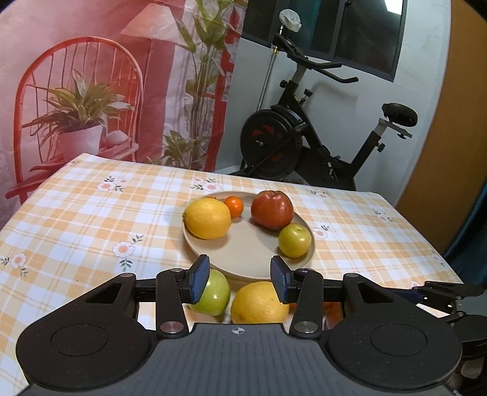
1. The lemon @ <207, 217>: how wide?
6.2 cm.
2. Which is nearer to the camera, would you say: the lemon @ <207, 217> or the black exercise bike?
The lemon.
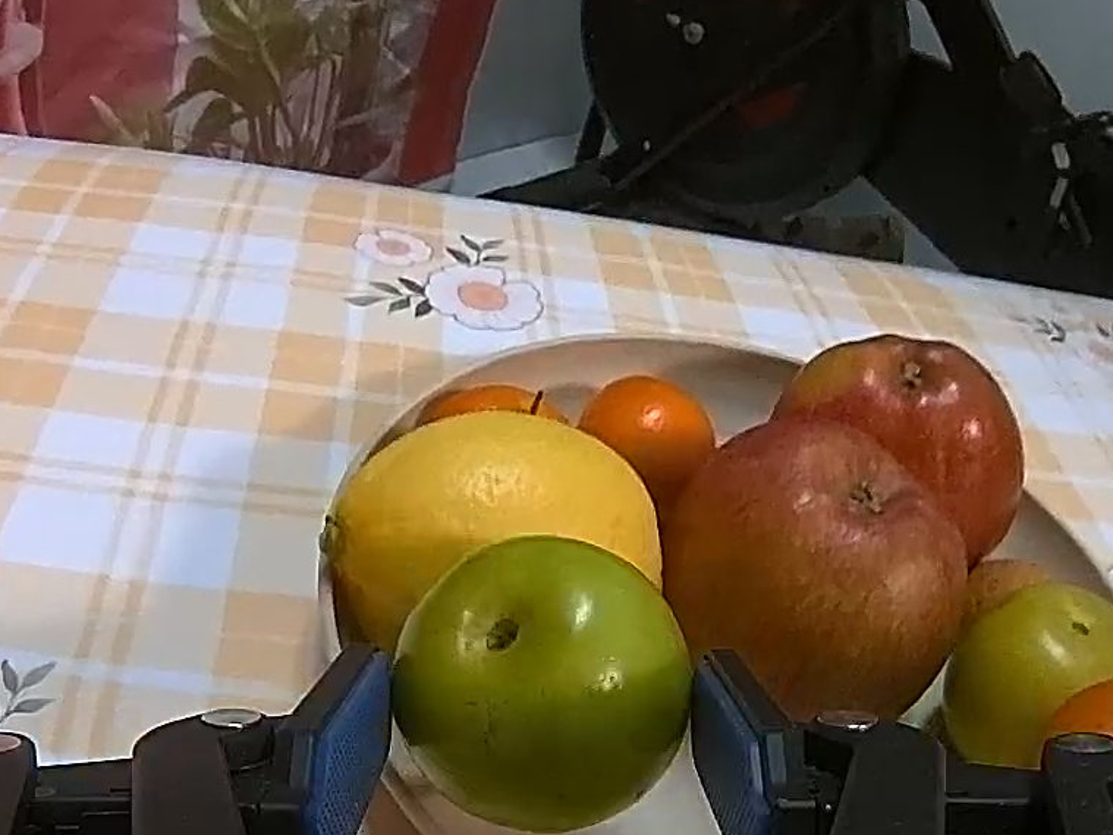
3. The green apple @ <544, 672>: how wide?
4.0 cm.
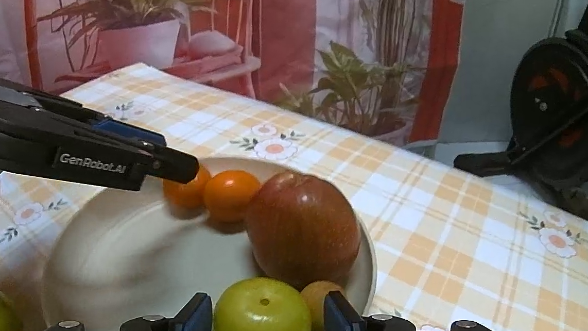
4. The red apple @ <301, 225>: how wide?
5.9 cm.
